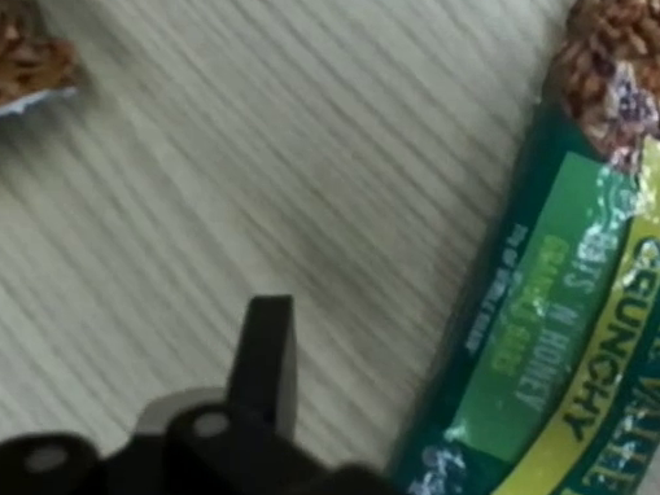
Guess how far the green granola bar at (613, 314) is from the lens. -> That's 15.6 centimetres.
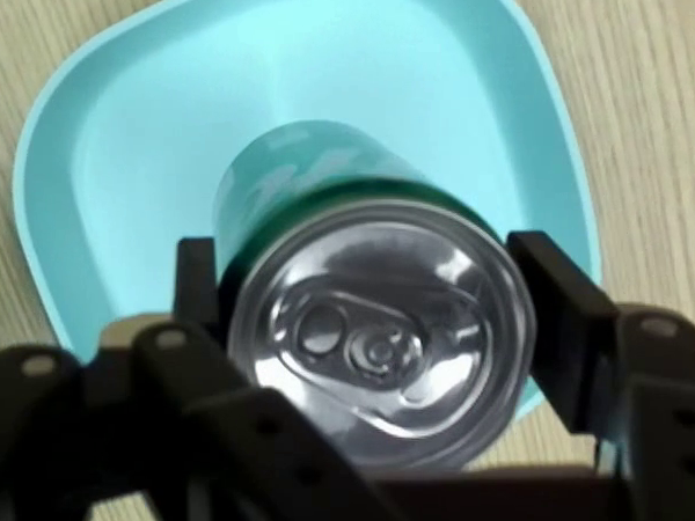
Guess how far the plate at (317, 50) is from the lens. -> That's 29.7 centimetres.
